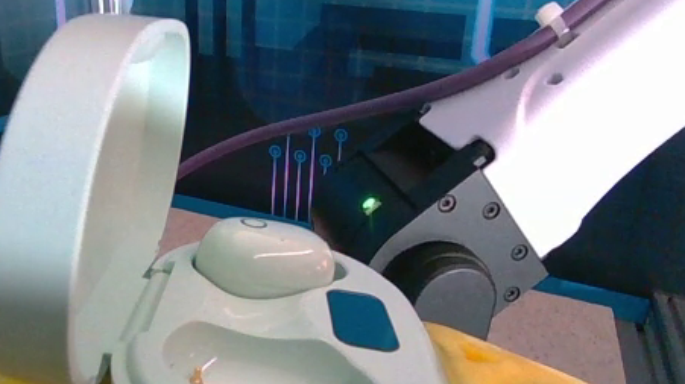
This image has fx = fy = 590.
> Starting a slow upward pan at the bottom of the picture, which would a viewer see before the other: the seated earbud @ (252, 257) or the lid?
The seated earbud.
> Is the lid closer to the image's left edge than to its right edge?
Yes.
> Suppose two grippers wait at opposite side edges of the image. Which one, left or right, has the longer reach to the lid?
Right.
